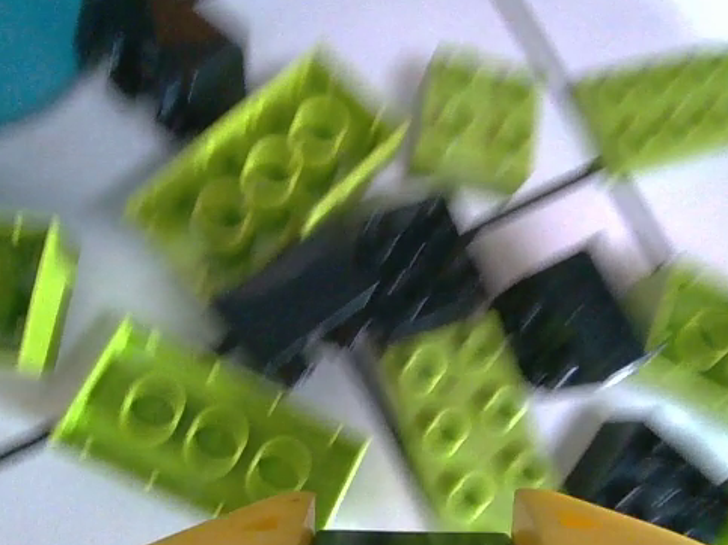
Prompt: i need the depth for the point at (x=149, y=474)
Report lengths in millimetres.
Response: 132 mm, roughly.

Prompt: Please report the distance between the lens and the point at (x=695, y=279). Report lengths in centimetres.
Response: Maybe 15.4 cm.

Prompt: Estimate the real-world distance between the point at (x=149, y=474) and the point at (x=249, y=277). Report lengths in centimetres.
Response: Close to 5.0 cm.

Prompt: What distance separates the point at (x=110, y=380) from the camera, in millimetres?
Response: Around 137 mm.

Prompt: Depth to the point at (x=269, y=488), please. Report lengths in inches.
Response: Maybe 5.3 in.

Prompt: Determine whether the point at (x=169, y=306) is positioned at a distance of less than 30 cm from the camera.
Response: yes

